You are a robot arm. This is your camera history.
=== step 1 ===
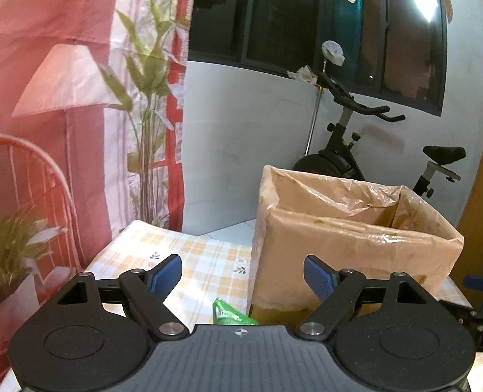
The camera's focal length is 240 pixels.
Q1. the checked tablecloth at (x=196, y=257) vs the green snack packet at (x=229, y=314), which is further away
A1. the checked tablecloth

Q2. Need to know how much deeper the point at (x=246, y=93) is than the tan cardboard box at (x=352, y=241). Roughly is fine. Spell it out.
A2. one thousand eighteen millimetres

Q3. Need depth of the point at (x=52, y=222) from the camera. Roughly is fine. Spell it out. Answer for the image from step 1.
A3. three hundred thirty-two millimetres

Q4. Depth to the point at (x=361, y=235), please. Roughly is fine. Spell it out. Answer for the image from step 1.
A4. two hundred twenty-two millimetres

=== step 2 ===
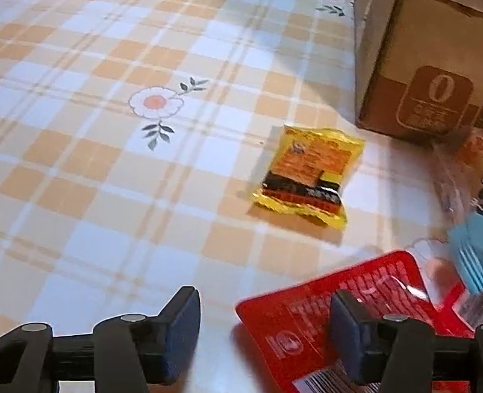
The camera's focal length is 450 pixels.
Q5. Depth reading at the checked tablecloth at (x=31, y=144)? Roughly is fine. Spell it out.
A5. two hundred seventeen millimetres

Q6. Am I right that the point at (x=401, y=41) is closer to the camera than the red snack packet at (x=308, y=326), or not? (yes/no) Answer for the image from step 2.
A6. no

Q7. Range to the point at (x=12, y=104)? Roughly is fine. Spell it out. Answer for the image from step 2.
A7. two hundred thirty-six millimetres

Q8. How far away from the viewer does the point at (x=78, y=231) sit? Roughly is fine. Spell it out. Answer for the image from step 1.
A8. four hundred nine millimetres

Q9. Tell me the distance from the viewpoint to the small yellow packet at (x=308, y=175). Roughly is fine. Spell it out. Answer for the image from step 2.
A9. two hundred six millimetres

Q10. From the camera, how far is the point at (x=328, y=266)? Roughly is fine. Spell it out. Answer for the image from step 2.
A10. one hundred ninety millimetres

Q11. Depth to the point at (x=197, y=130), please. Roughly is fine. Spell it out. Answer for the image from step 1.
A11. one thousand one hundred thirty-eight millimetres

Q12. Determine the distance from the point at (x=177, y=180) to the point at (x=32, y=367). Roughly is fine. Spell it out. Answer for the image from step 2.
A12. one hundred forty-two millimetres

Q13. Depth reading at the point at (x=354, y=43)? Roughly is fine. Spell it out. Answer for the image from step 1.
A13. one thousand four hundred twenty-six millimetres

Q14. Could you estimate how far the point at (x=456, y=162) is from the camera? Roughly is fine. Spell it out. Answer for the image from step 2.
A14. two hundred ten millimetres

